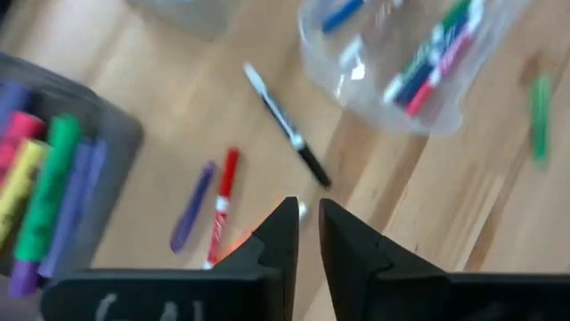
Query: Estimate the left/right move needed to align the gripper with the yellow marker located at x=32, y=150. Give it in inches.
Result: 9 inches to the left
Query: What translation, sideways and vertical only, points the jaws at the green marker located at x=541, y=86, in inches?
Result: 10 inches to the right / 1 inch up
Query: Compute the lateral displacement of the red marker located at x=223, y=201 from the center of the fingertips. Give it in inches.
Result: 3 inches to the left
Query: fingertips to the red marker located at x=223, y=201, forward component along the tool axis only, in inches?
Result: about 5 inches
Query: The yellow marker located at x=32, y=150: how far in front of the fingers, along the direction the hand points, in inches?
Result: about 5 inches
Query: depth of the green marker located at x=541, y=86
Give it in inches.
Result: about 11 inches
